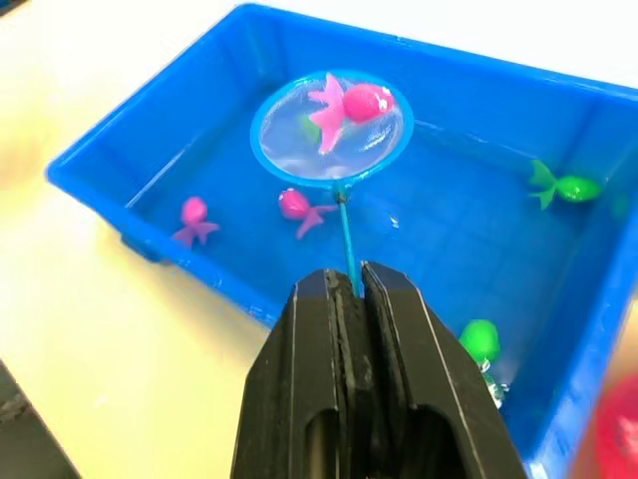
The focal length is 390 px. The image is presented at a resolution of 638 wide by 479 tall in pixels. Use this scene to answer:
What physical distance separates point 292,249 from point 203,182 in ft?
0.335

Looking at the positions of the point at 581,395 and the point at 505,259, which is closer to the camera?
the point at 581,395

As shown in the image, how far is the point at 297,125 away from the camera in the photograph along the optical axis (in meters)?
0.189

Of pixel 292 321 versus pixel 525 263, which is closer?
pixel 292 321

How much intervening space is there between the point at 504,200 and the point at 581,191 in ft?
0.143

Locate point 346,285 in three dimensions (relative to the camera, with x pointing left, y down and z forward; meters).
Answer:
(-0.006, 0.010, 0.083)

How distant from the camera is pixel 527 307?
214 millimetres

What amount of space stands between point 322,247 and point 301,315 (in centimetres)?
18.6

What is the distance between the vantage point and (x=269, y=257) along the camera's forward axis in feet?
0.854

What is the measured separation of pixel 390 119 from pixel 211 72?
190mm

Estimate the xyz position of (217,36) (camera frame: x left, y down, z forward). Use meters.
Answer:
(0.079, -0.157, 0.304)

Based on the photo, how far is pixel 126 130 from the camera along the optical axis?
27.7cm

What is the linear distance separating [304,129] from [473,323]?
0.449ft

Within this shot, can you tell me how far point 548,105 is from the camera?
0.223 m

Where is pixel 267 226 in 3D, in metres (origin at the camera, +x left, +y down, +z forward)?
(0.036, -0.008, 0.273)

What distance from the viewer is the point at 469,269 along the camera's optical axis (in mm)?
232

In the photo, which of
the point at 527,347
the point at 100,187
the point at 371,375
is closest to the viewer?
the point at 371,375

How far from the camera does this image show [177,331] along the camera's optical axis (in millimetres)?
255

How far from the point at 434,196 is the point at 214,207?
0.519 ft

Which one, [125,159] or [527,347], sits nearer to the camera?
[527,347]

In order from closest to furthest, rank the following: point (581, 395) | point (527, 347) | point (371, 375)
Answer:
point (371, 375) → point (581, 395) → point (527, 347)

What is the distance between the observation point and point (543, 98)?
0.726ft

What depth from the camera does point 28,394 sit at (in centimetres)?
26.2
